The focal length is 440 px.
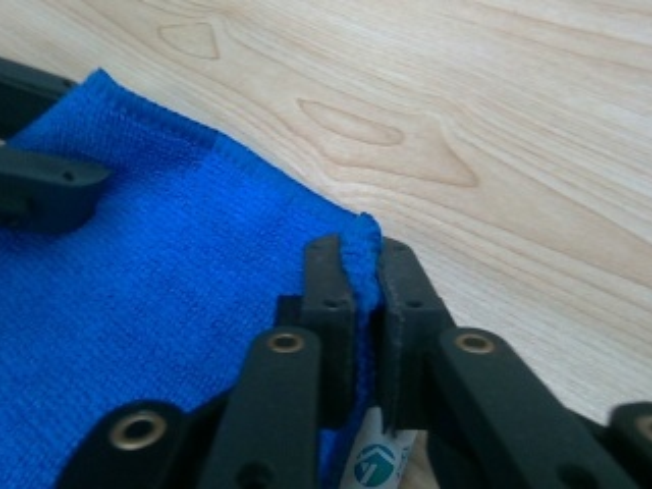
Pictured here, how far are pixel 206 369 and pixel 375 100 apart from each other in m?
0.095

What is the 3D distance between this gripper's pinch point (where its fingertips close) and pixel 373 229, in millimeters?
13

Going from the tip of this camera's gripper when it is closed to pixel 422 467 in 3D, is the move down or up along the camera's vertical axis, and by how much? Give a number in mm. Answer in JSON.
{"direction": "down", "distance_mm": 35}

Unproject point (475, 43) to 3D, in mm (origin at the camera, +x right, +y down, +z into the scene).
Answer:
(49, -65, 144)

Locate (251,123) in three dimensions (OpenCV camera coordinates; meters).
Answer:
(-0.024, -0.039, 0.141)

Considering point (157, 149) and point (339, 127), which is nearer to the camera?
point (157, 149)

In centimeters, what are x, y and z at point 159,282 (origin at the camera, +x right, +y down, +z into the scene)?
(-3.9, 0.9, 10.2)

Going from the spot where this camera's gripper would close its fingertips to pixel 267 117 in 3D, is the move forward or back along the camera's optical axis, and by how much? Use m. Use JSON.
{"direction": "forward", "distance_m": 0.029}

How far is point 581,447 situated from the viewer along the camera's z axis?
48 millimetres

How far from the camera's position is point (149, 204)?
0.373 feet

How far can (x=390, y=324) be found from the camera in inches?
2.98

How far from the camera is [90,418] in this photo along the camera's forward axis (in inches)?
3.55

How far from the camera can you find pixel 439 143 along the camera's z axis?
13.0 centimetres

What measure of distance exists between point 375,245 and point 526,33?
100 millimetres

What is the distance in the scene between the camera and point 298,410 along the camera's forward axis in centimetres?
5.3

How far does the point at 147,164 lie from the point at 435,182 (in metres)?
0.078

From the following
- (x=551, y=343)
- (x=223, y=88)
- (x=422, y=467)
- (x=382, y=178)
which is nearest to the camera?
(x=422, y=467)

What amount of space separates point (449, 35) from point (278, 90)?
6.0cm

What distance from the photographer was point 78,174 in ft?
0.332

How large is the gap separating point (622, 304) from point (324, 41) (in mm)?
119

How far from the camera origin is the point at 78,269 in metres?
0.106

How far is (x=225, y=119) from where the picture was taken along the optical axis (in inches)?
5.64

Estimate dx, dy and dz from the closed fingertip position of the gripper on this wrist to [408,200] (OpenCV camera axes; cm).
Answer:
(1.6, -1.9, 1.1)

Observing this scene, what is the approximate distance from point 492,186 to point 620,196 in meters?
0.032

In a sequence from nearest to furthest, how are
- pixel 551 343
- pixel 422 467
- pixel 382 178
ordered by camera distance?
pixel 422 467 < pixel 551 343 < pixel 382 178

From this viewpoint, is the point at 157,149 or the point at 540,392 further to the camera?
the point at 157,149
